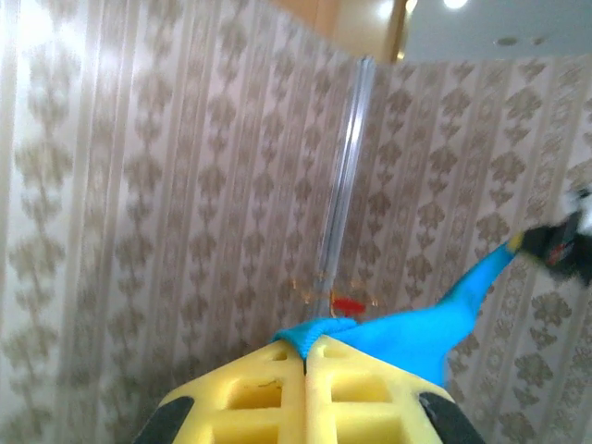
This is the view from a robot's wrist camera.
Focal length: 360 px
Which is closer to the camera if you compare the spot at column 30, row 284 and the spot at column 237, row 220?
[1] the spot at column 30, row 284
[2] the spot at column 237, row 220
1
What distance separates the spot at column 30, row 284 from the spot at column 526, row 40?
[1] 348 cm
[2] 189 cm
1
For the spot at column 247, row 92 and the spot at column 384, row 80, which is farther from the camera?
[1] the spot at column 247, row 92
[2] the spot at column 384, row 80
2
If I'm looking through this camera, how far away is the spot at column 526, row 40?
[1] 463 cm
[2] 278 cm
2
